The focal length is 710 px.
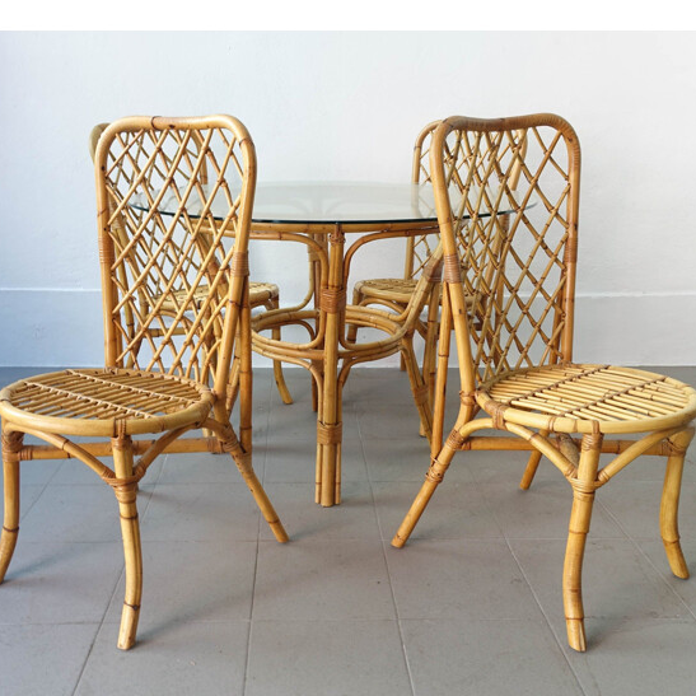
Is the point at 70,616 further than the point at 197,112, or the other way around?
the point at 197,112

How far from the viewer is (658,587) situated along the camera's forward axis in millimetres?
1640

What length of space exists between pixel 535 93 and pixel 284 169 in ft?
3.40

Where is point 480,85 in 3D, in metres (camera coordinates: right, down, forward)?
(0.52, -1.03, 2.85)

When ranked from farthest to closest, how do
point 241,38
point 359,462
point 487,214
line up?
point 241,38 > point 359,462 > point 487,214

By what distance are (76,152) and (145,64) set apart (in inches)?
17.3

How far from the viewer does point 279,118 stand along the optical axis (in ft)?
9.27

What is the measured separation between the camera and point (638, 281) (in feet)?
10.2

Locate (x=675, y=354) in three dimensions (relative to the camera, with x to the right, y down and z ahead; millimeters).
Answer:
(1444, 30, 3197)

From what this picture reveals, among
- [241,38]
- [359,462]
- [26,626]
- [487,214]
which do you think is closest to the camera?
[26,626]

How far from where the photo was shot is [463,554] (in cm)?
175

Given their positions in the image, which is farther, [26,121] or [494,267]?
[26,121]

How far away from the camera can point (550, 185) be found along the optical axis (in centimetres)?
294

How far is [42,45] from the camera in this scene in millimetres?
2682

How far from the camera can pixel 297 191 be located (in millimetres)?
2229

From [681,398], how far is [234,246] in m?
1.00

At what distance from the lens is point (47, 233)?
2882mm

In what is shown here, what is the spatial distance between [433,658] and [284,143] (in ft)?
6.86

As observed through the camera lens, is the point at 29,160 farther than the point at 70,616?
Yes

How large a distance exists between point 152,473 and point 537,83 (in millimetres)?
2095

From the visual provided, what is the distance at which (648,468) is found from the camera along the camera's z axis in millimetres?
2234

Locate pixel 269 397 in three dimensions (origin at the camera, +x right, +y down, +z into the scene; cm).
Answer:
(-31, 19, 274)

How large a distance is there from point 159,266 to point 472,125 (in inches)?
31.7
